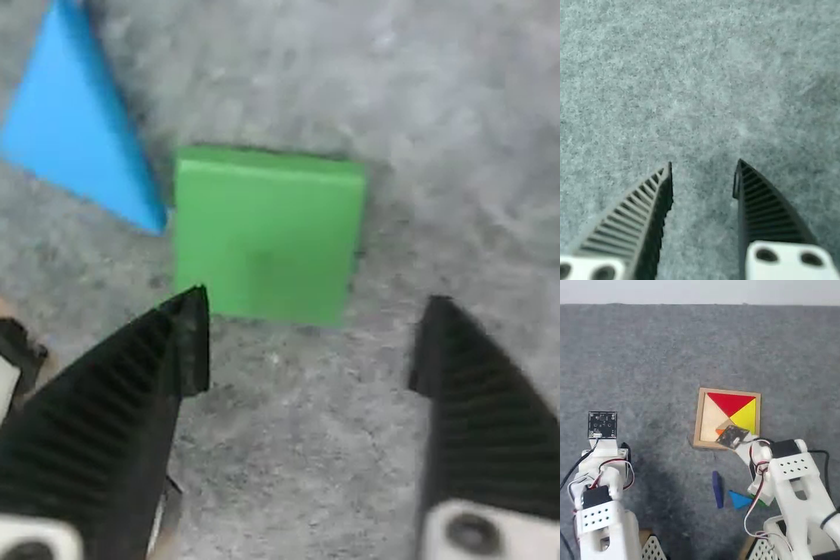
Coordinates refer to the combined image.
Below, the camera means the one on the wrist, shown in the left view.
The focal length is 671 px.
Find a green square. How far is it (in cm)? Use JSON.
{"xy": [267, 234], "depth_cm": 13.1}
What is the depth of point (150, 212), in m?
0.13
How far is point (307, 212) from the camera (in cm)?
12.7
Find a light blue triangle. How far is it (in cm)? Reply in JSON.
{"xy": [79, 122], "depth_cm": 12.1}
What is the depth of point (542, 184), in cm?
13.0
